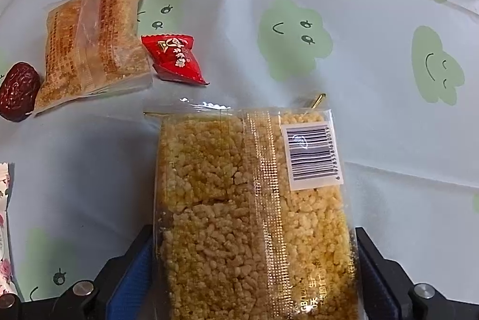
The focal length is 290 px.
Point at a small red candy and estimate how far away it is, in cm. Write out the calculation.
Location: (175, 59)
Endpoints: (153, 67), (193, 54)
Size in pixels = √((193 - 153)² + (67 - 54)²) = 42 px
True size ≈ 2.1 cm
Distance from the camera = focal length · true size / size in pixels = 290 · 2.1 / 42 = 14.5 cm
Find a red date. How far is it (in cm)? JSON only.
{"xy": [18, 97], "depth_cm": 11.8}
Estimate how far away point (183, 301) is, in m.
0.083
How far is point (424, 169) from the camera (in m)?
0.129
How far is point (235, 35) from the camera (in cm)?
15.5
